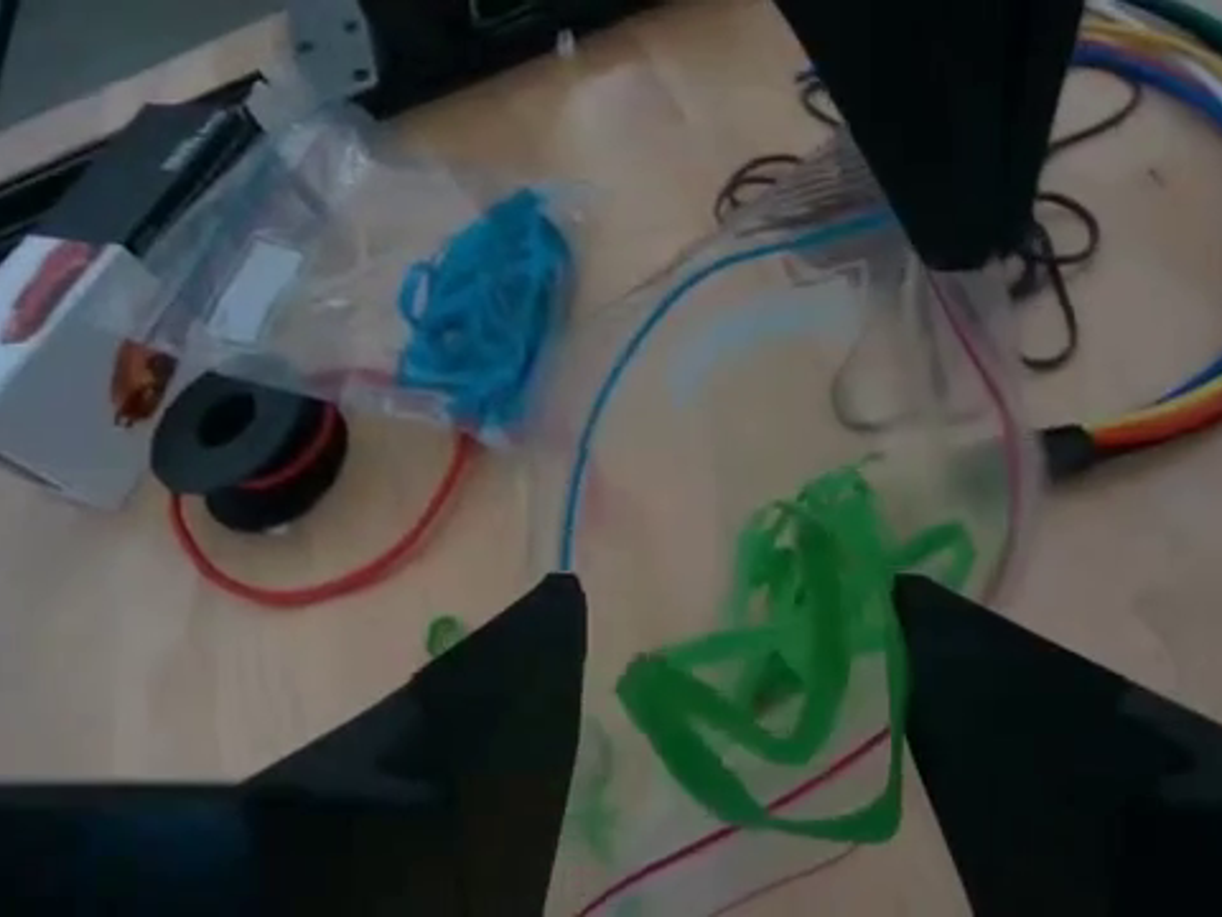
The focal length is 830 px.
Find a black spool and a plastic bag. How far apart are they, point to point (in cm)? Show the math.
Black spool: pixel (250, 441), depth ≈ 31.7 cm
Plastic bag: pixel (782, 449), depth ≈ 30.0 cm
Offset across the image ≈ 20.3 cm
Depth offset = 31.7 − 30.0 = 1.7 cm
Distance = √(offset across the image² + depth offset²) = √(20.3² + 1.7²) = 20.4 cm
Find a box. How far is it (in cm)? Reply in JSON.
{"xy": [31, 383], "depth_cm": 31.9}
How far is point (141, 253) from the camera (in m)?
0.348
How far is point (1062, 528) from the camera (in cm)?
26.2
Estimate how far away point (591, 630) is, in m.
0.281
